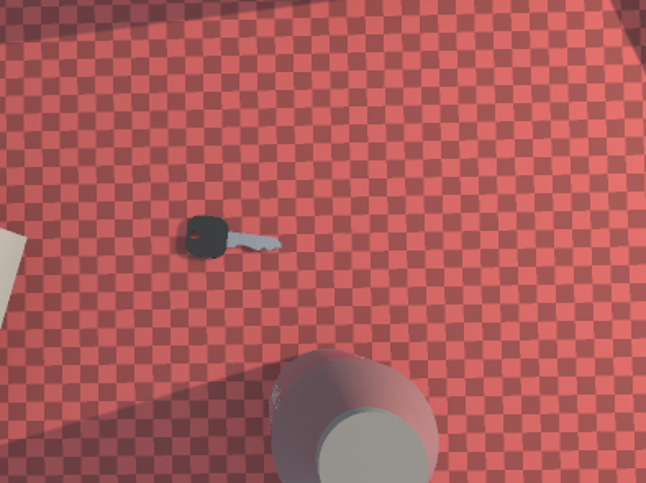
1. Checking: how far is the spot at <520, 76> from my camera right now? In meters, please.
Along the camera's viewing axis, the spot at <520, 76> is 0.417 m out.
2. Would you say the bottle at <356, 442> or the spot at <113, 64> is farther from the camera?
Of the pair the bottle at <356, 442> and the spot at <113, 64>, the one farther out is the spot at <113, 64>.
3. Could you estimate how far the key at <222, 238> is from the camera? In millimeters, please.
Looking through the camera, the key at <222, 238> is about 399 mm away.
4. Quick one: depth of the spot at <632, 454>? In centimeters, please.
The distance between the lens and the spot at <632, 454> is 40.6 cm.
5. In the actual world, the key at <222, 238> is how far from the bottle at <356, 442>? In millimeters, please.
In the real scene, the key at <222, 238> and the bottle at <356, 442> are separated by 173 mm, point to point.
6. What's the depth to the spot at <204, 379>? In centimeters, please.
The spot at <204, 379> appears at a camera distance of 39.5 cm.
